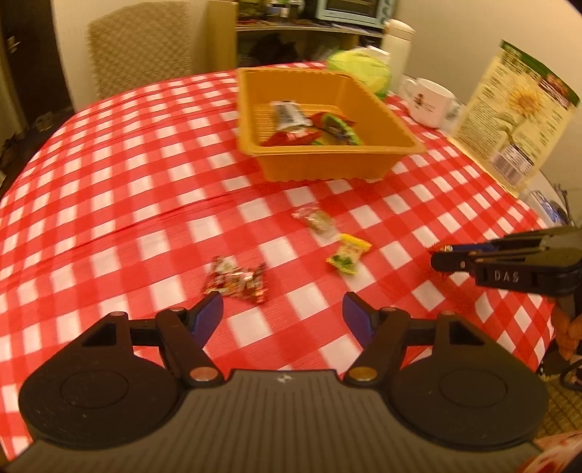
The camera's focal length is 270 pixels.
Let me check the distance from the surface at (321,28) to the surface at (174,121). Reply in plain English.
Going straight from the surface at (321,28) to the surface at (174,121) covers 92.3 cm.

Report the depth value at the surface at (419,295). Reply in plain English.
By my estimate, the surface at (419,295) is 24.0 cm from the camera.

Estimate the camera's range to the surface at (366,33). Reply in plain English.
The surface at (366,33) lies at roughly 100.5 cm from the camera.

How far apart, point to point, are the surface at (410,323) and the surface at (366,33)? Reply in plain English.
The segment joining the surface at (410,323) and the surface at (366,33) has a length of 138.5 cm.

